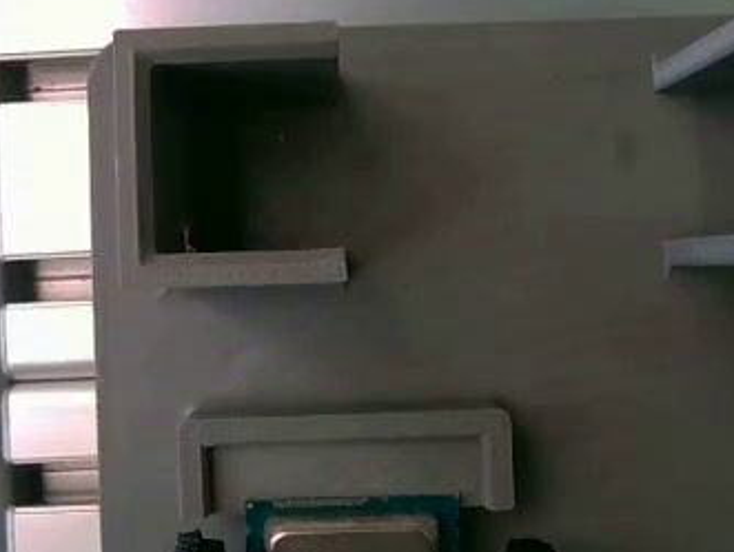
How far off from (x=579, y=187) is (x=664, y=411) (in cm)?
4.5

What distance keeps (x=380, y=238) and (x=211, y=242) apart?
32 millimetres

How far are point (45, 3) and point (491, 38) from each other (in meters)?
0.088

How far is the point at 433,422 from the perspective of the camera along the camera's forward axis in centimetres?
15.7

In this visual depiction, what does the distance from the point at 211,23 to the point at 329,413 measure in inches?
3.11

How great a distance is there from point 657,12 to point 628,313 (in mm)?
60

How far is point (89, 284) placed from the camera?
17.4 cm

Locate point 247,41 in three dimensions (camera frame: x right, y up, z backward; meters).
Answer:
(-0.018, 0.035, -0.127)

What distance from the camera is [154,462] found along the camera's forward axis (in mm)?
166

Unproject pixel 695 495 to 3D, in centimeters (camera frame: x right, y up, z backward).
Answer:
(6.2, -4.1, -17.1)

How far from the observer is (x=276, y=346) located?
0.546ft

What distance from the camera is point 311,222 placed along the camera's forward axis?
0.545 feet

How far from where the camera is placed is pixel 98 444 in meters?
0.166

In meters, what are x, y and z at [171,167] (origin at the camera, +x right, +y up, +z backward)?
(-0.032, 0.018, -0.139)

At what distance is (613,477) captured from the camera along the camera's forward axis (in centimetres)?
17.0

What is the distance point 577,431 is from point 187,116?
0.093 metres

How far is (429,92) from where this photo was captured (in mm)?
166

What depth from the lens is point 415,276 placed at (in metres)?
0.167
